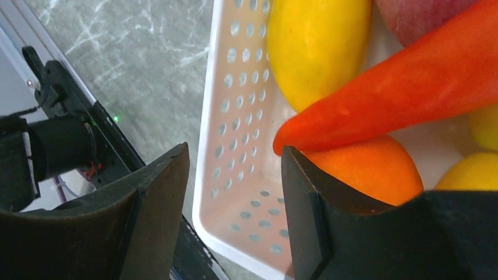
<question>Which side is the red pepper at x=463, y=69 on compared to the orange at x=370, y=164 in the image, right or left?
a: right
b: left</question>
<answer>a: right</answer>
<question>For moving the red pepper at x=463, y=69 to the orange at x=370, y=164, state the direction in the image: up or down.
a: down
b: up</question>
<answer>a: down</answer>
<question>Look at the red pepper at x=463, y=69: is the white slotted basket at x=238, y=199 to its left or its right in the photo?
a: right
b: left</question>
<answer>b: left</answer>
